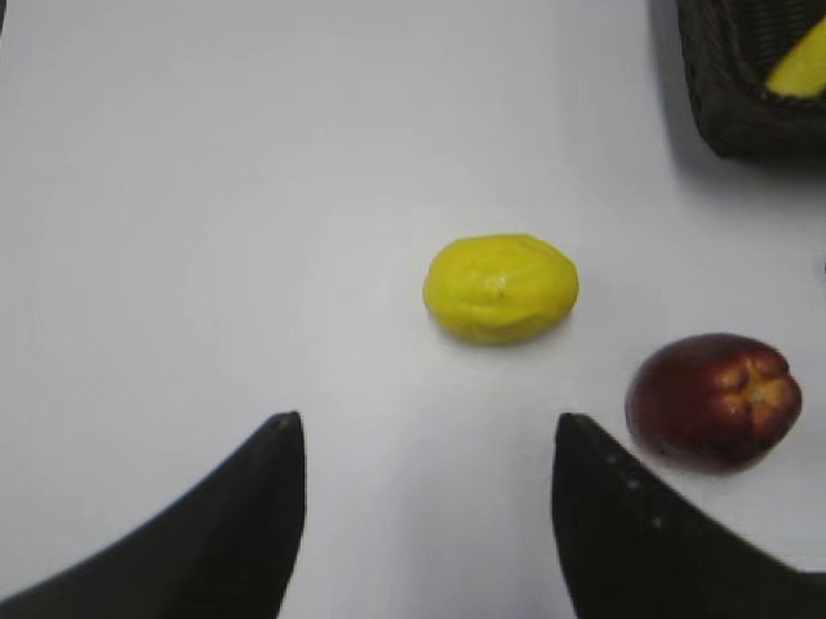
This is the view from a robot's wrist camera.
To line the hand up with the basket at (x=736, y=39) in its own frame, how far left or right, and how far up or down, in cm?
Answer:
right 15.4, up 7.9
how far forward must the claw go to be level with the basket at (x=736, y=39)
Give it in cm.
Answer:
23.9
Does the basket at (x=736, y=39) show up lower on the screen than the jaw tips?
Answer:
no
